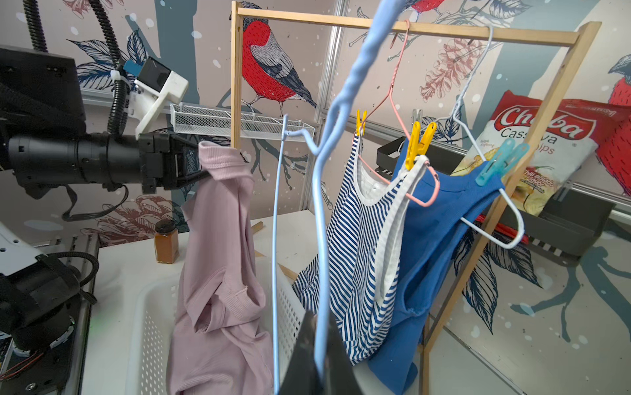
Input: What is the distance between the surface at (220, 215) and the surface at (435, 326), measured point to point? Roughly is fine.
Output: Around 49 centimetres
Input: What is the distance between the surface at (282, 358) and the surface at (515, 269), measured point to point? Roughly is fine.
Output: Around 57 centimetres
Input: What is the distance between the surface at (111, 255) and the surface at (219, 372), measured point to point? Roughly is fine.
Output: Around 46 centimetres
